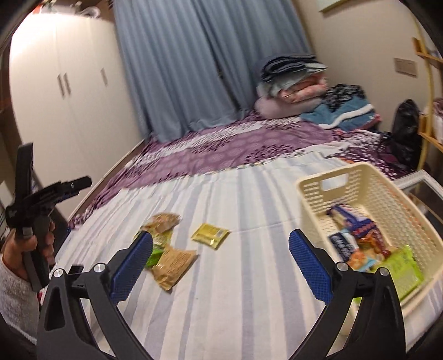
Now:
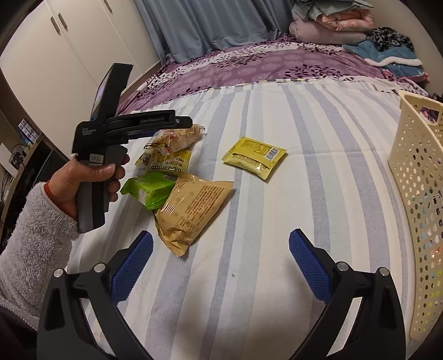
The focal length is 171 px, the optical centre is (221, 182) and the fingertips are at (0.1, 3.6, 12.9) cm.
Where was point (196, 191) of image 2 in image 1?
[176, 255]
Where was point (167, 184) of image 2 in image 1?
[158, 252]
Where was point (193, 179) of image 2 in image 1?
[174, 249]
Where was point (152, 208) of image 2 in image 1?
[150, 264]
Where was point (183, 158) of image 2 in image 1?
[167, 236]
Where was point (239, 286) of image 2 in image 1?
[200, 304]
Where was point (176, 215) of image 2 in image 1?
[164, 268]
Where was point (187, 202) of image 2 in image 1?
[170, 261]
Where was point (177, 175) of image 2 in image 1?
[164, 247]
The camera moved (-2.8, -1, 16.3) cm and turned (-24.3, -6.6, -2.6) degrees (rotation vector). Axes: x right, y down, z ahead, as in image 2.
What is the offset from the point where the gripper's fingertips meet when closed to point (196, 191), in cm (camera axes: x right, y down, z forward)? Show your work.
Same point in image 1: (176, 255)
Lens distortion: too large to triangulate
Estimated depth ≈ 19.9 cm
Right of the camera = (x - centre x) · depth / focal length = (196 - 221) · 19.9 / 171 = -2.9 cm
Down from the camera = (y - centre y) · depth / focal length = (191 - 182) · 19.9 / 171 = 1.0 cm
From the fingertips = (right, down, depth) - fingertips = (-2.9, 1.0, 19.9) - (0.1, 3.6, 12.9) = (-3.0, -2.6, 7.0) cm
Between the fingers? no
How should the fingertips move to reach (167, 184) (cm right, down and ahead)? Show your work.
Same point in image 1: (158, 252)
Lens distortion: too large to triangulate
Estimated depth ≈ 20.3 cm
Right of the camera ≈ -6.6 cm
Down from the camera ≈ 0.3 cm
From the fingertips = (right, down, depth) - fingertips = (-6.6, 0.3, 20.3) - (0.1, 3.6, 12.9) = (-6.7, -3.3, 7.4) cm
Between the fingers? no
